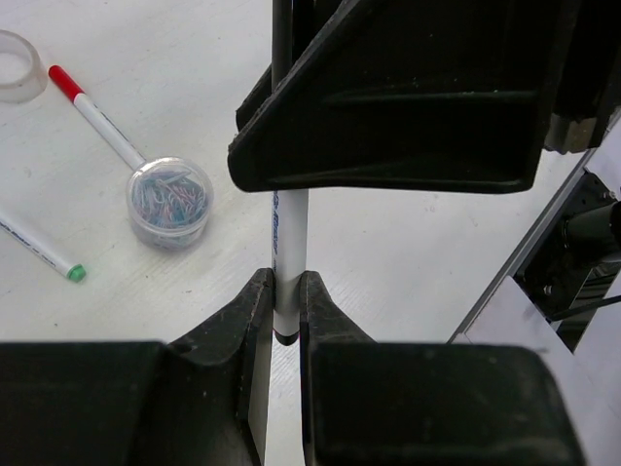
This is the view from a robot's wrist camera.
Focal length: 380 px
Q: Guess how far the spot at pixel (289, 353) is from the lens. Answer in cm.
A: 31.9
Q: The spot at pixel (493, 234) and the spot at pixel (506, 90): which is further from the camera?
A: spot at pixel (493, 234)
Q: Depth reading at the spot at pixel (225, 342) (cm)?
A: 7.8
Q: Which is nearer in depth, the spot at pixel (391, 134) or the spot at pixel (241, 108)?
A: spot at pixel (391, 134)
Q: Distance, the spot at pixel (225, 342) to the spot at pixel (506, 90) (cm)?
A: 8.4
